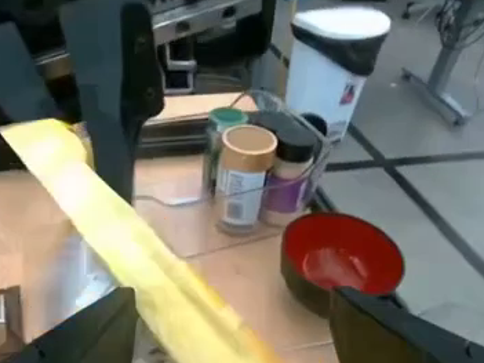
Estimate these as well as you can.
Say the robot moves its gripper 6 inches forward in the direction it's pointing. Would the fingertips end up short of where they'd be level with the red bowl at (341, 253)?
Yes
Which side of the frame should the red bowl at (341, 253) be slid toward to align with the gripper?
Left
